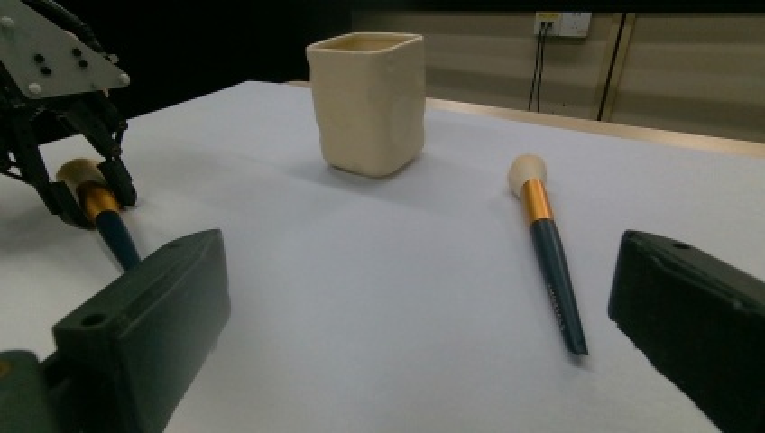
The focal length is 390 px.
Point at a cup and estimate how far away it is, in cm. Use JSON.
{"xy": [367, 103], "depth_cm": 30.8}
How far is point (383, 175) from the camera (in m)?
0.352
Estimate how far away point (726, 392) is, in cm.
6.5
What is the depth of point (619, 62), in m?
1.274
